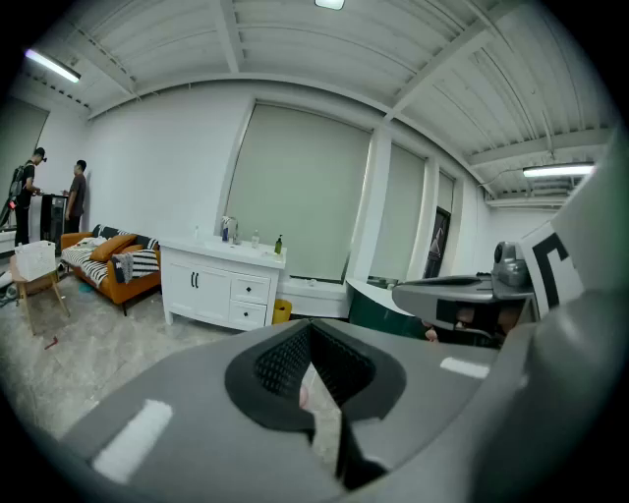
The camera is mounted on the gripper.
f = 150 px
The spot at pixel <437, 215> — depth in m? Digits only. 2.18
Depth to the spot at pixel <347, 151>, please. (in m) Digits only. 1.65
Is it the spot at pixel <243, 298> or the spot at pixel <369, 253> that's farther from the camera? spot at pixel <369, 253>
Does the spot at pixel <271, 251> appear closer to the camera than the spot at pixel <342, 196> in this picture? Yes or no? yes
